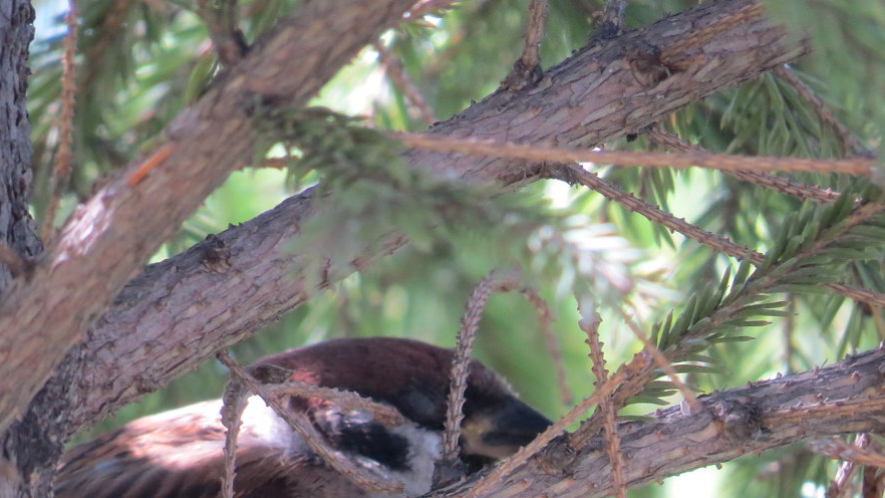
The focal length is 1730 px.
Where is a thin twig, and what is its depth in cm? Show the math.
Position in the image: (633, 158)
Opposite edges: (393, 137), (873, 171)
Apparent size = √((873 - 393)² + (171 - 137)²) = 481 px
Real size ≈ 8.0 cm
Depth = focal length · real size / apparent size = 1730 · 8.0 / 481 = 28.8 cm
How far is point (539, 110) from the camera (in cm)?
36.8
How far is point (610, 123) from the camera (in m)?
0.371
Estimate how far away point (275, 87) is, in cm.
28.8
